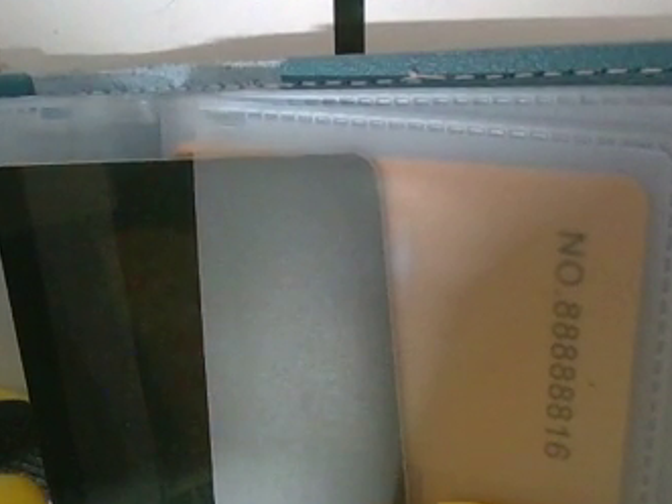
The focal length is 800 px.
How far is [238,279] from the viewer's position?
0.092 m

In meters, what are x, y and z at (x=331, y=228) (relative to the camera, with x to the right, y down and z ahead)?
(0.000, -0.002, 0.085)

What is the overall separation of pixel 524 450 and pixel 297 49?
0.052 metres

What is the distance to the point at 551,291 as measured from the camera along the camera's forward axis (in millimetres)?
76

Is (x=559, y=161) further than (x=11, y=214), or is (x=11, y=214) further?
(x=11, y=214)

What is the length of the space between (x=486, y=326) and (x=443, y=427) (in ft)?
0.043

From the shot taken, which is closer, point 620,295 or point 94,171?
point 620,295

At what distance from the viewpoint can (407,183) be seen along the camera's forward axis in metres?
0.080

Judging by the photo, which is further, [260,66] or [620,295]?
[260,66]

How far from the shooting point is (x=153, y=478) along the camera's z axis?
0.107 meters

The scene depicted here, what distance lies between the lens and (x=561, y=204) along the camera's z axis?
0.073 m

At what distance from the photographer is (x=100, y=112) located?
0.321 ft

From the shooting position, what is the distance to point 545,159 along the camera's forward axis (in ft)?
0.241

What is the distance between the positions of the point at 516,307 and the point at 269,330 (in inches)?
1.15

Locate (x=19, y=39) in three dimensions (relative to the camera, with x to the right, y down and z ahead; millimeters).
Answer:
(-45, -30, 119)

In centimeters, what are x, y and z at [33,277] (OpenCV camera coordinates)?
(-3.9, 0.3, 10.7)

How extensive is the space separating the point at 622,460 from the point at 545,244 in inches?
0.89

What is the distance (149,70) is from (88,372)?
0.131ft

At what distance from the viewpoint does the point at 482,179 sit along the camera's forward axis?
0.077 metres

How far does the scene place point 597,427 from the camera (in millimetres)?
77
